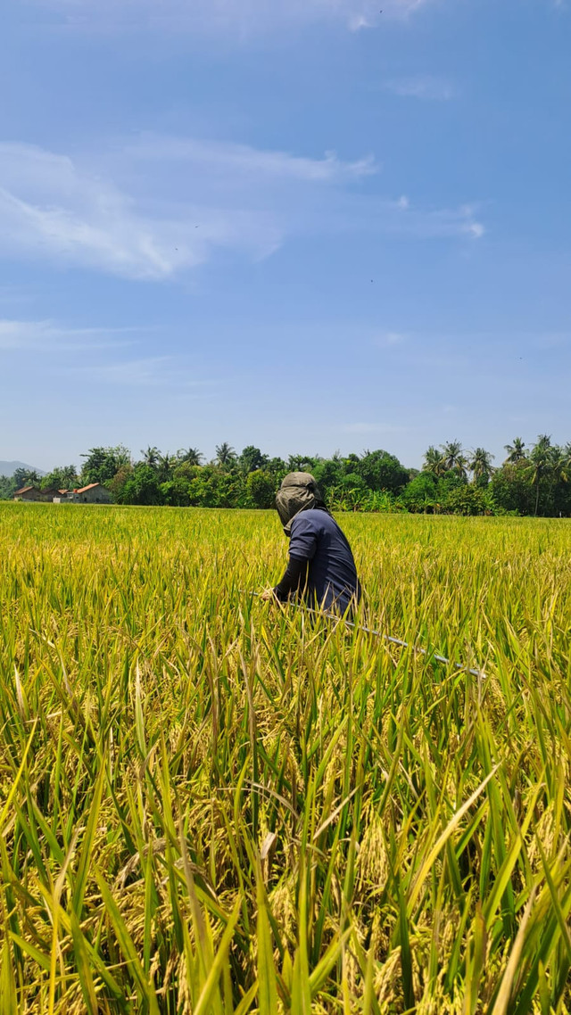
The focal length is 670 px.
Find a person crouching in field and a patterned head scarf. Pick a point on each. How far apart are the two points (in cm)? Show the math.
Person crouching in field: at (314, 550), depth ≈ 390.6 cm
Patterned head scarf: at (297, 498), depth ≈ 419.0 cm
Offset in the image plane ≈ 32.8 cm
Depth offset = 419.0 − 390.6 = 28.4 cm
Straight-line distance = √(offset in the image plane² + depth offset²) = √(32.8² + 28.4²) = 43.4 cm
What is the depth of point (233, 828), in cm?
172.7
